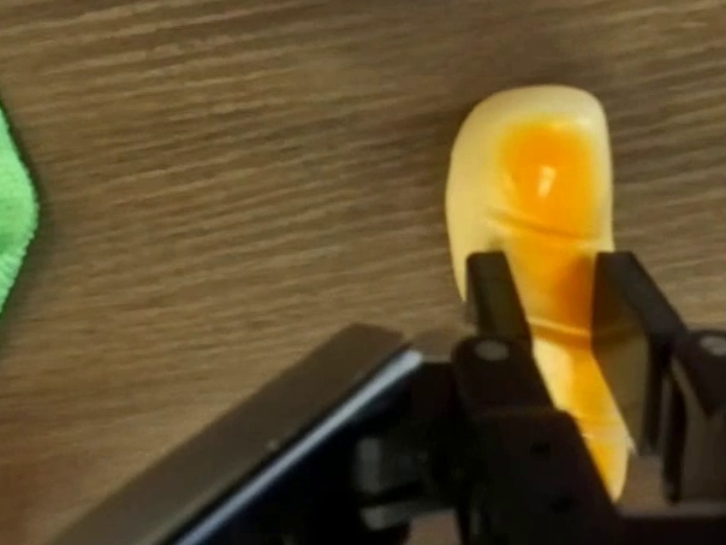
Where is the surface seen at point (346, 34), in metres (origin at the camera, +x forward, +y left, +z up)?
(0.178, 0.003, 0.049)

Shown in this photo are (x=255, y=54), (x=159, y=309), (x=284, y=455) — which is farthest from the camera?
(x=159, y=309)

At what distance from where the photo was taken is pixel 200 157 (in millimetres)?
191

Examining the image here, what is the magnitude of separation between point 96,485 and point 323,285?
3.18 inches

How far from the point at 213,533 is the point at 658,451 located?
5.5cm

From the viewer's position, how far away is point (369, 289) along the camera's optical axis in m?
0.202

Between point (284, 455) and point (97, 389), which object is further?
point (97, 389)

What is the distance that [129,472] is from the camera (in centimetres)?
22.7

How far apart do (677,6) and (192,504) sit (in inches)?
5.35

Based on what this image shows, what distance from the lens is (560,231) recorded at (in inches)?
6.60

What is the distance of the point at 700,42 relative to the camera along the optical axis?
6.87 inches

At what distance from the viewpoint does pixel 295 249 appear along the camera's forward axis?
7.85 inches

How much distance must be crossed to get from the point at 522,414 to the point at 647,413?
1.9 cm

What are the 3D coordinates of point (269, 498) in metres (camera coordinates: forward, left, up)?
(0.099, 0.010, -0.025)

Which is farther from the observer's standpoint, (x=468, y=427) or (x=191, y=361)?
(x=191, y=361)

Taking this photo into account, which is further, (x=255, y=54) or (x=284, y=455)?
(x=255, y=54)

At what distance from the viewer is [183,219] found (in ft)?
0.648

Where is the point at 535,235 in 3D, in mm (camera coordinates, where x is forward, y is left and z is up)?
(168, -33, 7)

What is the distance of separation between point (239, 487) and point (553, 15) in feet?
0.391

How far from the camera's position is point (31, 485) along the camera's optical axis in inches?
9.06

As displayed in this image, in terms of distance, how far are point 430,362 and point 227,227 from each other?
0.086 m

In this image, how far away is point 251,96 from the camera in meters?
0.185

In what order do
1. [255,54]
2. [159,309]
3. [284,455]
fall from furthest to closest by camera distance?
[159,309] > [255,54] > [284,455]
